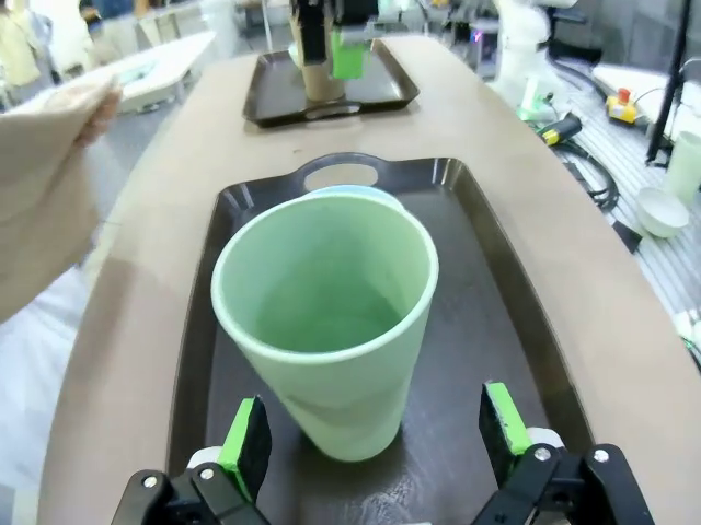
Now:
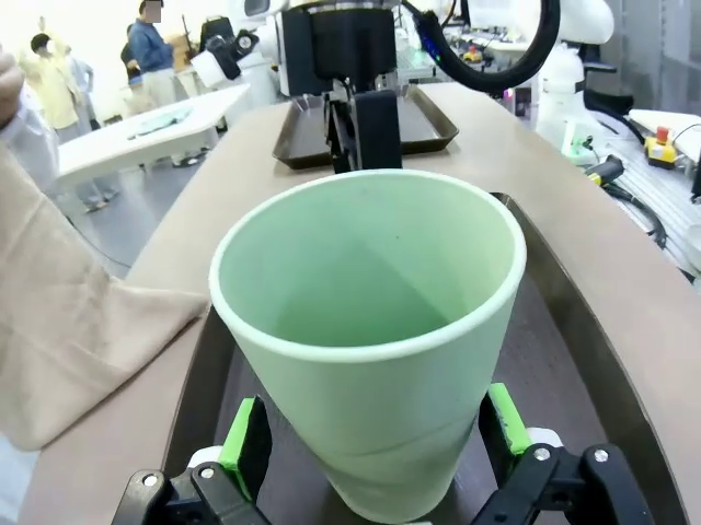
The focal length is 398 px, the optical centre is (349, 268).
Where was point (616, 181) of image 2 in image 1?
[573, 137]
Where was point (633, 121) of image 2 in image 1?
[597, 79]
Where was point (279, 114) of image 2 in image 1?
[246, 69]
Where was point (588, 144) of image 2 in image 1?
[548, 101]
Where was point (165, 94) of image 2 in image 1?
[128, 42]
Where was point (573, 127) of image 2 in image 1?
[534, 84]
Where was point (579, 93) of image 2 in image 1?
[542, 51]
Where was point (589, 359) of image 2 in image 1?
[522, 313]
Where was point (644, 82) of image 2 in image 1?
[615, 35]
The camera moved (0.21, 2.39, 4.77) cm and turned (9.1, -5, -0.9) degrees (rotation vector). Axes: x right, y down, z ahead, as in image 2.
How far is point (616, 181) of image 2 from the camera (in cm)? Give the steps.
Match in image 1: (573, 137)
Lens distortion: too large to triangulate
Estimated depth: about 74.2 cm
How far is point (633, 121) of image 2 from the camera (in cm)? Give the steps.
Match in image 1: (597, 79)
Lens distortion: too large to triangulate
Estimated depth: about 93.6 cm
